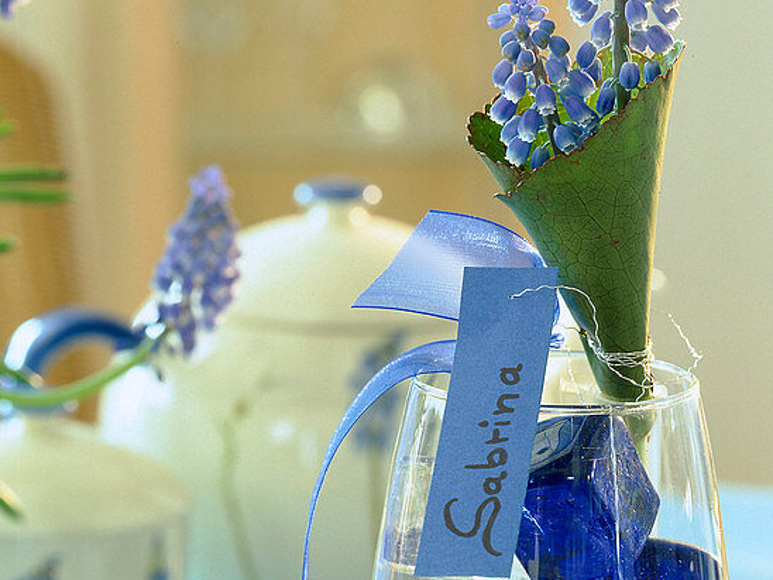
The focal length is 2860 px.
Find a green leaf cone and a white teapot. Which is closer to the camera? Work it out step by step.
Green leaf cone: pixel (598, 226), depth ≈ 54.8 cm
White teapot: pixel (282, 421), depth ≈ 94.6 cm
Comparison: 54.8 < 94.6
Closer: green leaf cone
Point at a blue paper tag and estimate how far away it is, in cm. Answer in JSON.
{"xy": [487, 425], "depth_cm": 53.9}
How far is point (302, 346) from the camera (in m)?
0.946
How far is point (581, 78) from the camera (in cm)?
54.1
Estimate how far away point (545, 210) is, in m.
0.545
